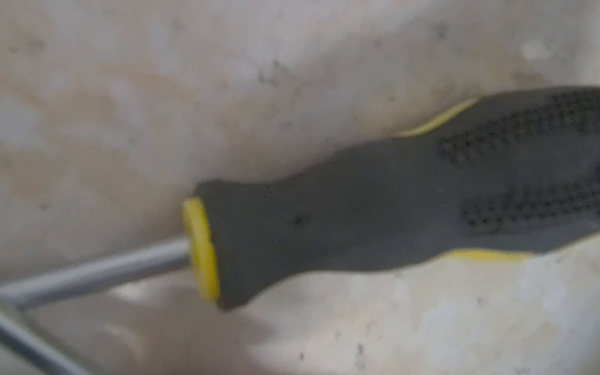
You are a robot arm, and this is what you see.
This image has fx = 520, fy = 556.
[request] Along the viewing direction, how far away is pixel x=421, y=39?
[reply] 8.7 centimeters
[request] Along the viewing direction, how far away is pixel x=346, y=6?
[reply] 7.7 centimeters
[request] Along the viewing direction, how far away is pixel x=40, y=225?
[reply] 7.0 centimeters
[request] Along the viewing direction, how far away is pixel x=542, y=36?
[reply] 10.1 centimeters
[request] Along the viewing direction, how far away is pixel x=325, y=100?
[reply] 8.4 centimeters
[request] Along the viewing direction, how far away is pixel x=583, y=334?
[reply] 17.2 centimeters
